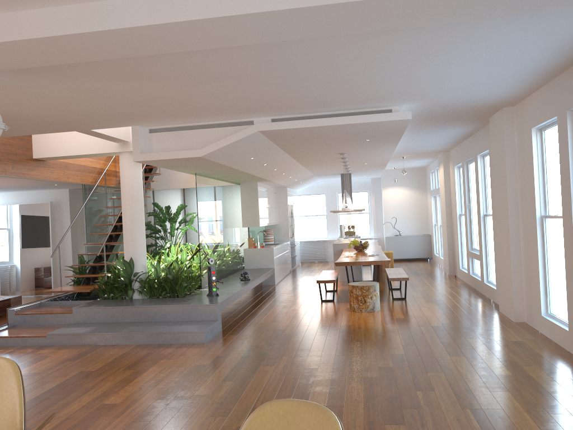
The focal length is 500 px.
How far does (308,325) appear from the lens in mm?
6710

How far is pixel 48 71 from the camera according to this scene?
12.7ft

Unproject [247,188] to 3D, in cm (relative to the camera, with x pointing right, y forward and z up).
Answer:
(-87, 1094, 59)

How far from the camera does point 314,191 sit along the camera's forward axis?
1582 centimetres

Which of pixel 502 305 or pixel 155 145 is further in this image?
pixel 502 305

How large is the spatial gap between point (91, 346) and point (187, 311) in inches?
49.1

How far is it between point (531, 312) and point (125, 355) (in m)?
4.82

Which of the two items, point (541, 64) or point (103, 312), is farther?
point (103, 312)

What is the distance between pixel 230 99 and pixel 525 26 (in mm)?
2771

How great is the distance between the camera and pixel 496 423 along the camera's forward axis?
11.1ft

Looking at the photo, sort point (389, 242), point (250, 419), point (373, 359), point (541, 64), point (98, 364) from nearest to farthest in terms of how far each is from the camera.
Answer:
point (250, 419)
point (541, 64)
point (373, 359)
point (98, 364)
point (389, 242)

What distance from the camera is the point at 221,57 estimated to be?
3.76 meters

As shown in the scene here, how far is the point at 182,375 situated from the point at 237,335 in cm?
159

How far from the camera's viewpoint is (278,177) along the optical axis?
10.7 metres

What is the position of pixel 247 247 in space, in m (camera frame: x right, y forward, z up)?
(-0.90, 11.35, -0.75)

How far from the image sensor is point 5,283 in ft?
36.6

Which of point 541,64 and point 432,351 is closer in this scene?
point 541,64

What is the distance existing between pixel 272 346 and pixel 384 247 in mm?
10163

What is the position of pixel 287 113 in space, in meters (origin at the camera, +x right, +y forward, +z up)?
(0.01, 5.94, 1.21)

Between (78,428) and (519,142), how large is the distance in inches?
220

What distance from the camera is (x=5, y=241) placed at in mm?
11175

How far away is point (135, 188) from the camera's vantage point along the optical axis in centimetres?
746

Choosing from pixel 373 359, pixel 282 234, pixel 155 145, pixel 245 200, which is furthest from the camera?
pixel 282 234
